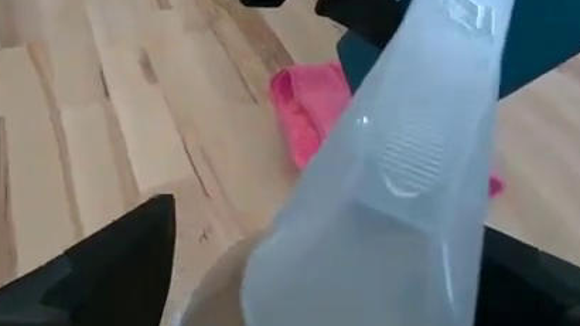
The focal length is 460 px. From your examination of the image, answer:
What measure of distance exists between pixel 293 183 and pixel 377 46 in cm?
12.0

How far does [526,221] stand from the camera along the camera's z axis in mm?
368

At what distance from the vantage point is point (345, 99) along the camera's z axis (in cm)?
39.0

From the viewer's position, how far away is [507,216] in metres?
0.370

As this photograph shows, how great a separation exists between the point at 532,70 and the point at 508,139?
21.6 centimetres

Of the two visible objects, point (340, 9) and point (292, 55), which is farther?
point (292, 55)

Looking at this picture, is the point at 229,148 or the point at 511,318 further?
the point at 229,148

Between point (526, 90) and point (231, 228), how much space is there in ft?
1.090

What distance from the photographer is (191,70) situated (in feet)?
1.392

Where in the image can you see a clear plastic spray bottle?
[399, 165]

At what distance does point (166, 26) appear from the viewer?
1.513 ft

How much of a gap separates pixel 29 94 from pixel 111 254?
0.373 meters

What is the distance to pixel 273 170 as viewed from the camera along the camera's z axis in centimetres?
36.4

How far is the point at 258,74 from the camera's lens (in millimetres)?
434

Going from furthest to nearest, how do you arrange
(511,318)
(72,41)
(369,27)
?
(72,41) → (369,27) → (511,318)

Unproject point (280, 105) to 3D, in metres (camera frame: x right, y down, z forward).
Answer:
(-0.009, -0.049, 0.394)

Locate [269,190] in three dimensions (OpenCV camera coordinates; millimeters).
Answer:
(-16, 21, 352)

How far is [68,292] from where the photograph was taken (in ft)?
0.196
